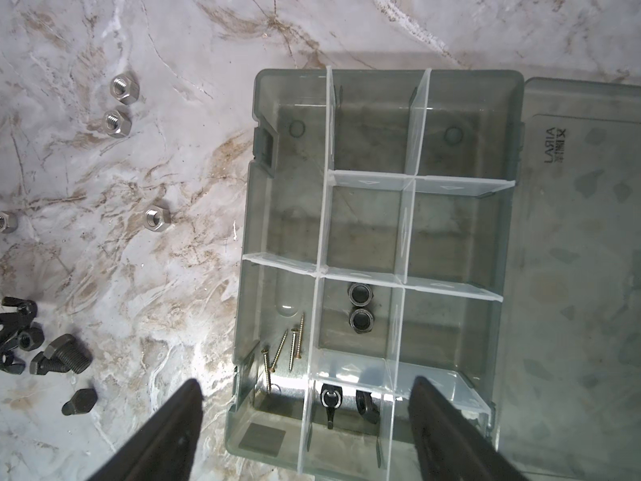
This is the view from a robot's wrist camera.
Input: Depth of the surface at (x=245, y=354) from the viewer?
Output: 233 millimeters
Input: How far into the scene is the surface at (x=118, y=177), counting from the camera?
Output: 284 millimeters
Input: Compute the depth of the organiser box @ (x=250, y=233) in camera coordinates.
Output: 222 millimeters
